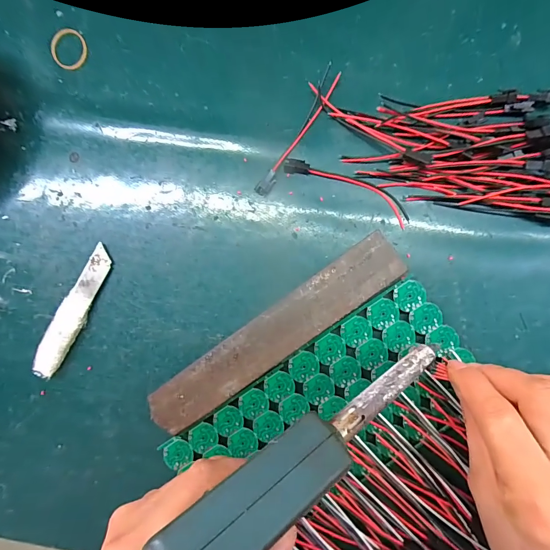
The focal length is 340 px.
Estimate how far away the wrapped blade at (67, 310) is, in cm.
26.1
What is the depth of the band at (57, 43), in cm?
27.2
